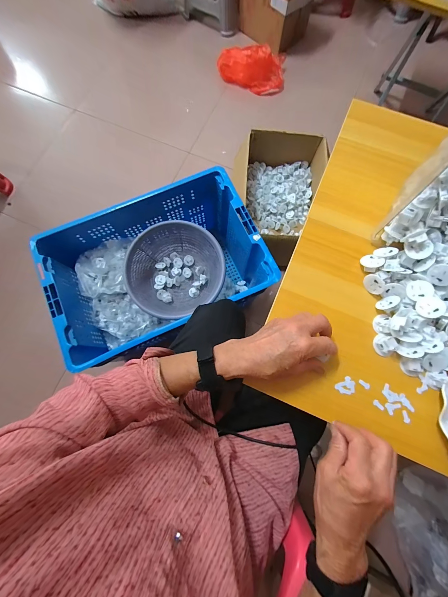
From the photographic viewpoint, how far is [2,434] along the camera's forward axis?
0.234m

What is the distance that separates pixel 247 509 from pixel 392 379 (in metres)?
0.295

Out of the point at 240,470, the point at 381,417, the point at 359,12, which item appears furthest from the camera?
the point at 359,12

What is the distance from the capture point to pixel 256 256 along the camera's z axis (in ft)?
2.289

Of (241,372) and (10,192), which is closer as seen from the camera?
(241,372)

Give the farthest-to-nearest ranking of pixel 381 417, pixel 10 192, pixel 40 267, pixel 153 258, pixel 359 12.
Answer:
pixel 359 12 → pixel 10 192 → pixel 153 258 → pixel 40 267 → pixel 381 417

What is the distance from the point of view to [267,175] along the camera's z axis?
3.390 feet

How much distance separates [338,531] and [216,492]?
0.151m

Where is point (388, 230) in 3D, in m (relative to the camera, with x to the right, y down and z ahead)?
(0.260, -0.109, 0.381)

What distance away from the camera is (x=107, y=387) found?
298 millimetres

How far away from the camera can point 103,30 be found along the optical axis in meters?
1.265

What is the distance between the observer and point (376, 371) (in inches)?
14.01

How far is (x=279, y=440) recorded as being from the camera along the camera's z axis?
430 millimetres

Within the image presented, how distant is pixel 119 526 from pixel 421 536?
37.31 inches

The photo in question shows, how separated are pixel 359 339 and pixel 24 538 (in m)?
0.417

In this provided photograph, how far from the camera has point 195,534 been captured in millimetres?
281

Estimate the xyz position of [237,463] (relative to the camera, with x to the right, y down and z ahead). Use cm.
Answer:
(2.4, 28.7, 41.8)

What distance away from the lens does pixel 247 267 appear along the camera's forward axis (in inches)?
31.29

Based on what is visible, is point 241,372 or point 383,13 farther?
point 383,13

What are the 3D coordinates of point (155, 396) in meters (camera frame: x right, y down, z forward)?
(-0.084, 0.121, 0.298)

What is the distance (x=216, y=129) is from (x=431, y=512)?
167.3 cm

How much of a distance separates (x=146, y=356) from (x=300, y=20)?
68.44 inches

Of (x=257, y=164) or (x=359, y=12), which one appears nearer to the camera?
(x=257, y=164)
